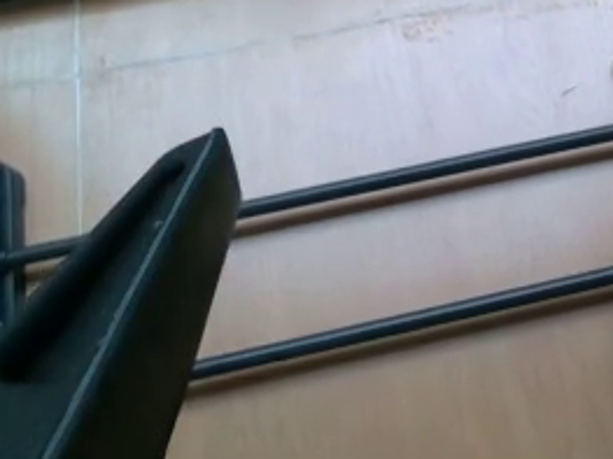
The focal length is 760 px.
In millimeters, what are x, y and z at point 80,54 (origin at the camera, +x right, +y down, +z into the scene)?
(-260, -209, 962)

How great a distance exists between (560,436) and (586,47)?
17.63 inches

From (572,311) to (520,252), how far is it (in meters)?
0.08

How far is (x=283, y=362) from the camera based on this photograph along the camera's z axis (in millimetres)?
776

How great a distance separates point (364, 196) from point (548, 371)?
0.27 meters

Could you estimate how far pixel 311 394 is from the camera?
76.7 cm

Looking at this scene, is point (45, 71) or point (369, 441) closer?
point (369, 441)

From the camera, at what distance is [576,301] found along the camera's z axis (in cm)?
75.0

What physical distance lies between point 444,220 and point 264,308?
206 millimetres

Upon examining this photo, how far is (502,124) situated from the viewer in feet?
2.73

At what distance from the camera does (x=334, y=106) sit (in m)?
0.88

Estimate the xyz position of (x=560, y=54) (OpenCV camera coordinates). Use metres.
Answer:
(0.297, -0.207, 0.852)

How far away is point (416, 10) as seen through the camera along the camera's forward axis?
906mm

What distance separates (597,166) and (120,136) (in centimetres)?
53.6

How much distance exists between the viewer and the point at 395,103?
865 mm

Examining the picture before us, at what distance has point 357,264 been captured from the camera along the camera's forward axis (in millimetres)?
806

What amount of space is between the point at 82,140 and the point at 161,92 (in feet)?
0.33

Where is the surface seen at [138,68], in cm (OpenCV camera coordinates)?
(-19.0, -19.1, 94.1)

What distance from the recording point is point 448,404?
73.9 cm
